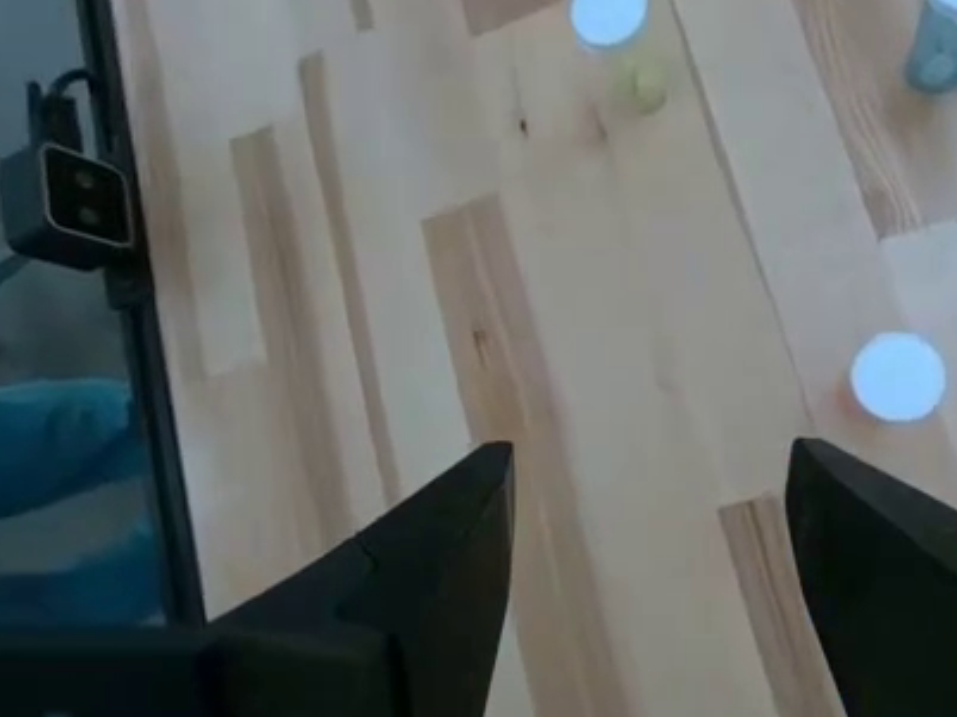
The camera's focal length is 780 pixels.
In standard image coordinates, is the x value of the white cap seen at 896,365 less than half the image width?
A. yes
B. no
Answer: B.
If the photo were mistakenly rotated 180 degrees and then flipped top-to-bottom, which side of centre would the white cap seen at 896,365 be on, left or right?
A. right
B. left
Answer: B.
